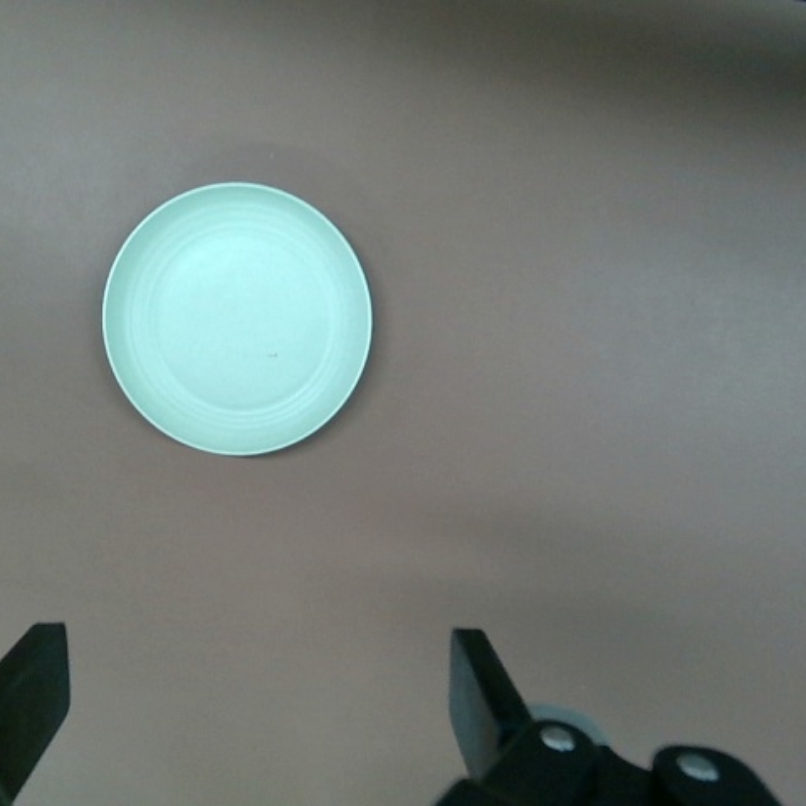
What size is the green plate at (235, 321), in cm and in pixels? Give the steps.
Physical span ~ 23.1 cm
Opposite edges: (237, 183), (237, 455)
Span in the image = 455 - 183 = 272 px
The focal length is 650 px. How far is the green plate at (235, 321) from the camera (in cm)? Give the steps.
Depth = focal length * physical span / span in the image = 650 * 23.1 / 272 = 55.2 cm
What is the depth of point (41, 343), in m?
0.58
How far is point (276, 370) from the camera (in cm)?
56.6
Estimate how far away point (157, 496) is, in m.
0.59
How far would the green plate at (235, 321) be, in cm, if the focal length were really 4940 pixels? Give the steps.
Depth = focal length * physical span / span in the image = 4940 * 23.1 / 272 = 419.5 cm
